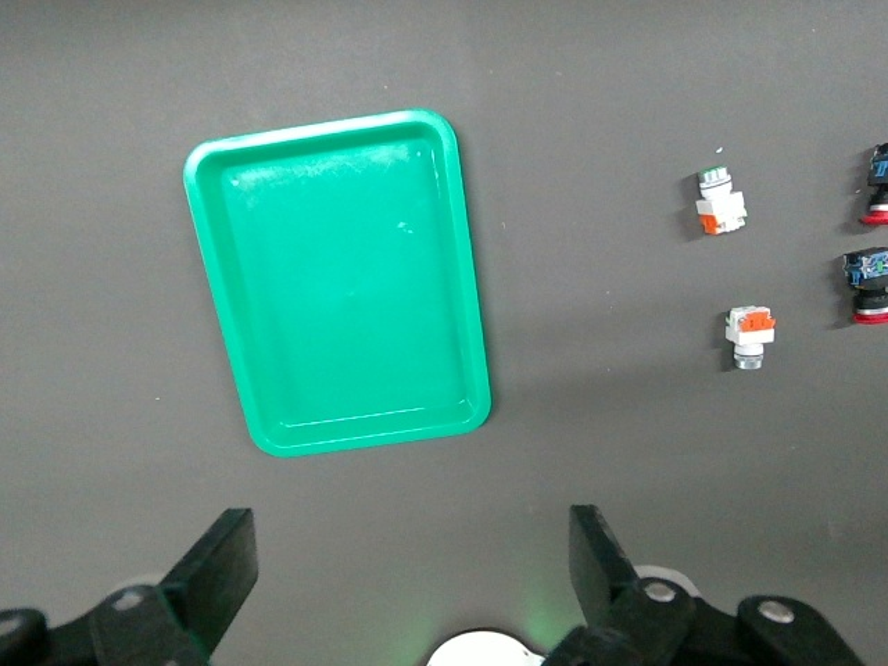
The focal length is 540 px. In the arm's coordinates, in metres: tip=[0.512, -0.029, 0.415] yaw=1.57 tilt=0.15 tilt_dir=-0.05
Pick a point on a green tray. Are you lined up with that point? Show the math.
Green tray: at (340, 285)
Spot straight below the gripper: (441, 305)
Gap right in the picture ≈ -0.105 m
Gap up in the picture ≈ 0.024 m
Picture right, in the arm's axes = (cos(yaw), sin(yaw)) = (cos(1.57), sin(1.57)) = (0.001, 1.000)
Picture up, in the arm's axes = (-sin(yaw), cos(yaw)) = (-1.000, 0.001)
Move = gap right × picture right + gap up × picture up = -0.105 × (0.001, 1.000) + 0.024 × (-1.000, 0.001) = (-0.024, -0.105) m
Goal = tip + move = (0.512, -0.029) + (-0.024, -0.105) = (0.488, -0.134) m
Length of the move = √((-0.024)² + (-0.105)²) = 0.108 m
Lined up (within 0.02 m)? 0.108 ≥ 0.02, so no
